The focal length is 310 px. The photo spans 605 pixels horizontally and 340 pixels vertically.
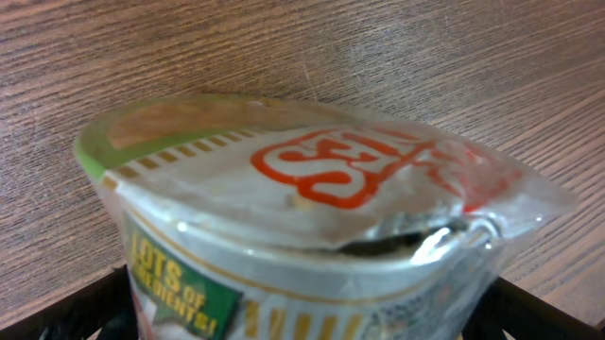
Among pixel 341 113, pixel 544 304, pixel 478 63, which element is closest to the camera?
pixel 544 304

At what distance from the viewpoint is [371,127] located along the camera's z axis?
0.129 metres

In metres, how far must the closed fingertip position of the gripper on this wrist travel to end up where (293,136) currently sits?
0.048

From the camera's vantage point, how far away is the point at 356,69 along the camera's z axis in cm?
12.6

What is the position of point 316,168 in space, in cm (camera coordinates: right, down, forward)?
(0.4, -0.1, 9.6)

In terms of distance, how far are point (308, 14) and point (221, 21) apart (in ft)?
0.105

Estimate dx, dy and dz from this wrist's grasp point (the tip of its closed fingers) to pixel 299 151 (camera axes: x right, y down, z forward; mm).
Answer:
(0, -40, 6)

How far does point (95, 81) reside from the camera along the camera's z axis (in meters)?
0.097

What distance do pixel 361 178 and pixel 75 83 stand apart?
0.311 feet

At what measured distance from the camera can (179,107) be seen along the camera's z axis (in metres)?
0.104

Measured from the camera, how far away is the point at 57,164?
0.099 meters

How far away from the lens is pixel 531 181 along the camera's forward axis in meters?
0.180

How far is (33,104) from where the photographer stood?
9.3 cm

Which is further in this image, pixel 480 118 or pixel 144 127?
pixel 480 118

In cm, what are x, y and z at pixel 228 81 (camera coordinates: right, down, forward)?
(-2.7, -3.2, 11.0)

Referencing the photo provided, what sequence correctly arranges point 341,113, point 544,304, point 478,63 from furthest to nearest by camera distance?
point 478,63, point 341,113, point 544,304

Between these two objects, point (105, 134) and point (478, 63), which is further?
point (478, 63)

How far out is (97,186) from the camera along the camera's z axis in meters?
0.093

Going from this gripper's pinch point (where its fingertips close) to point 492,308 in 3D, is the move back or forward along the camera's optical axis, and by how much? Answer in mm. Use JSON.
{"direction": "back", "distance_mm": 19}

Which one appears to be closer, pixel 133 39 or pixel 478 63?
pixel 133 39

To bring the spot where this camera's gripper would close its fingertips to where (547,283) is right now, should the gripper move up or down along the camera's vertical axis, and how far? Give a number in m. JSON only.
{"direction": "down", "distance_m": 0.048}

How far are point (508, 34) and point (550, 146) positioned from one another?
0.077 m

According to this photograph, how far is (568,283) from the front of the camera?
228 millimetres

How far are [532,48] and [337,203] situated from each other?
0.147 m

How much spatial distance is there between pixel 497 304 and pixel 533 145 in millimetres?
141

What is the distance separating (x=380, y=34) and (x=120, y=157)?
10.6 cm

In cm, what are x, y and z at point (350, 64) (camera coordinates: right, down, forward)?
(1.9, -4.3, 12.4)
